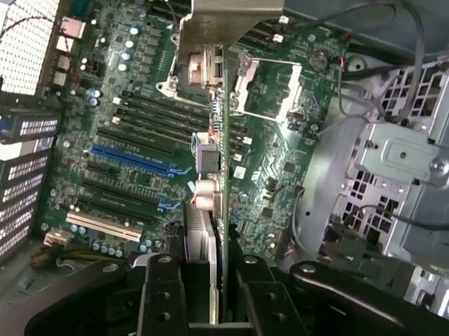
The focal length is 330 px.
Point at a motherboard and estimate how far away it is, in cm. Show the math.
Pixel: (121, 182)
Opposite edges: (47, 93), (311, 156)
Size in pixels = √((311 − 47)² + (156 − 93)²) = 271 px
True size ≈ 30.3 cm
Depth = focal length × true size ÷ size in pixels = 330 × 30.3 ÷ 271 = 36.9 cm
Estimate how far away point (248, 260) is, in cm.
11.1
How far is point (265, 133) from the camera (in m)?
0.373
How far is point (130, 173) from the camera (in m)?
0.374
